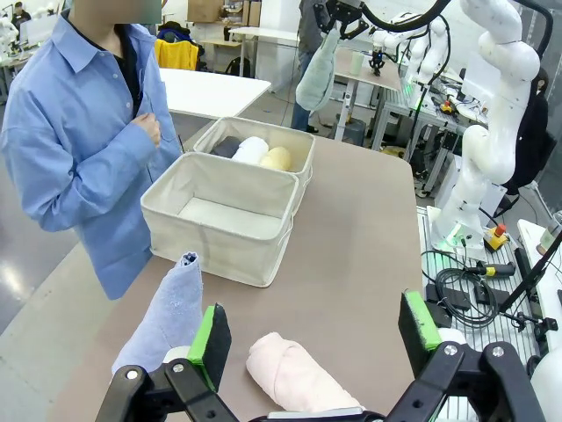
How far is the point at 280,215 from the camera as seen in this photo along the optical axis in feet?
2.55

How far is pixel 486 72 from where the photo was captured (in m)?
1.88

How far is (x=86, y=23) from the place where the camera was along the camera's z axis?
468 millimetres

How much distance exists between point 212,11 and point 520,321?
4256 mm

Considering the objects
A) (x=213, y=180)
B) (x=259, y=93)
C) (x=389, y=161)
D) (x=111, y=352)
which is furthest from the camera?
(x=259, y=93)

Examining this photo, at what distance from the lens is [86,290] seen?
1.49m

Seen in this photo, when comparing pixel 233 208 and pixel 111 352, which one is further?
pixel 233 208

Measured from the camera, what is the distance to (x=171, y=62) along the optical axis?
284.9cm

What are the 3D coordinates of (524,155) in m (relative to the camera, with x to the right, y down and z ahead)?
(1.738, -0.429, 1.758)

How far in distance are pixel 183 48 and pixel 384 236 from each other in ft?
9.62

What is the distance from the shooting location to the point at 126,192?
0.67m

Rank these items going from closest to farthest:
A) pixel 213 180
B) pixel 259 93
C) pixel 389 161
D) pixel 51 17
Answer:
pixel 213 180 < pixel 389 161 < pixel 259 93 < pixel 51 17

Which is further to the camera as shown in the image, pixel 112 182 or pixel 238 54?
pixel 238 54

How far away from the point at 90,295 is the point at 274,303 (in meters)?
1.35

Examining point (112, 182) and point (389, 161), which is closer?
point (112, 182)

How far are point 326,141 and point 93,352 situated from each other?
3.289ft

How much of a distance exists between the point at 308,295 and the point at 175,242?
289mm

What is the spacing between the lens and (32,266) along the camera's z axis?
1.55m

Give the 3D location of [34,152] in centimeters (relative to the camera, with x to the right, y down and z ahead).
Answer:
(-43.5, -11.2, 43.6)

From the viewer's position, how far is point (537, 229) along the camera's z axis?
3.425ft

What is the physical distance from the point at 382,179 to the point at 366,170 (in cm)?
6.2

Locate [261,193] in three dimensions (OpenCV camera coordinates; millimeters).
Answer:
(-45, -51, 748)

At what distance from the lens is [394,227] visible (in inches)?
32.44
